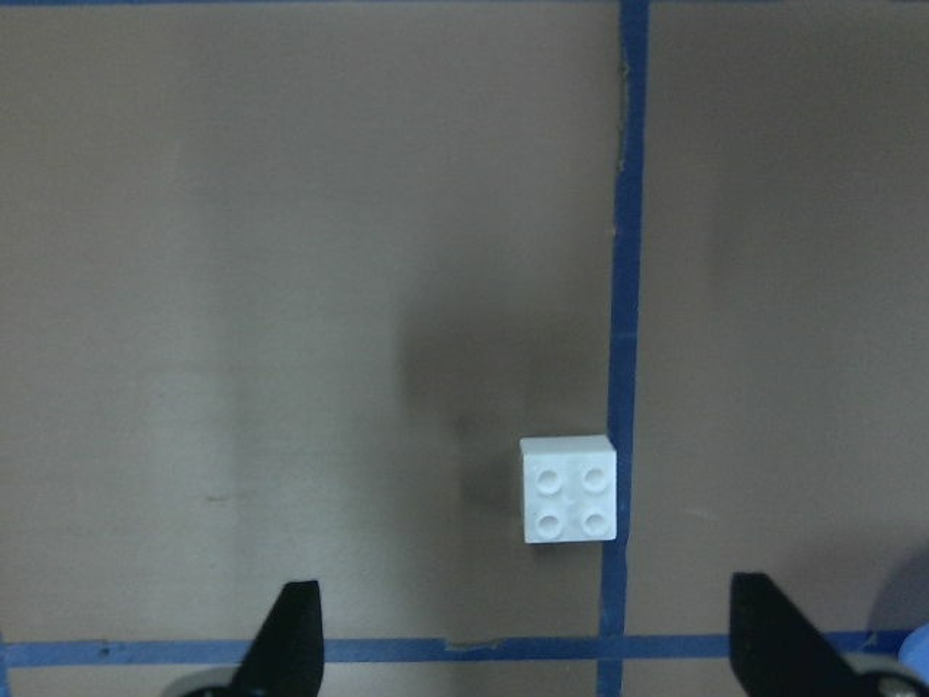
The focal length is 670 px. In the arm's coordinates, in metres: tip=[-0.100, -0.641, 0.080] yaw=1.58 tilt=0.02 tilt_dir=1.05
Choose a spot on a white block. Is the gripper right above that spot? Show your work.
White block: at (569, 472)
Spot straight below the gripper: (500, 476)
Error right in the image ≈ 0.023 m
Error up in the image ≈ 0.007 m
Image right, in the arm's axes = (cos(yaw), sin(yaw)) = (cos(1.58), sin(1.58)) = (-0.009, 1.000)
Image up, in the arm's axes = (-sin(yaw), cos(yaw)) = (-1.000, -0.009)
Move = error right · image right + error up · image up = 0.023 · (-0.009, 1.000) + 0.007 · (-1.000, -0.009) = (-0.007, 0.023) m
Goal = tip + move = (-0.100, -0.641) + (-0.007, 0.023) = (-0.107, -0.618) m
Length of the move = √((-0.007)² + 0.023²) = 0.024 m
Lined up (within 0.02 m)? 0.024 ≥ 0.02, so no
